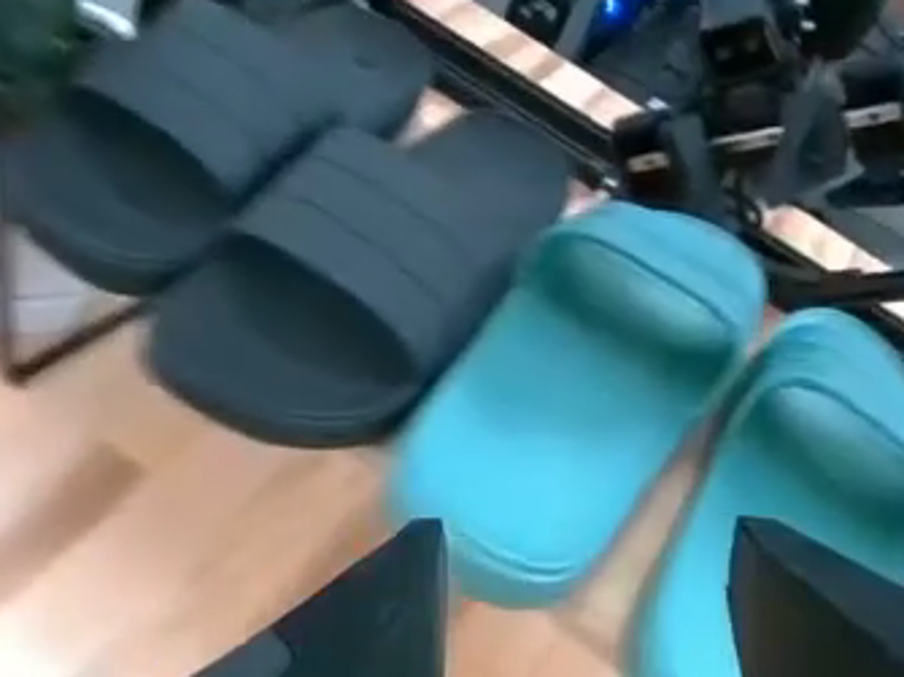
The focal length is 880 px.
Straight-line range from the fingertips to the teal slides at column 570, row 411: 0.23 m.
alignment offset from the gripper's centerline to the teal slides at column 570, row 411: 0.01 m to the right, then 0.06 m down.
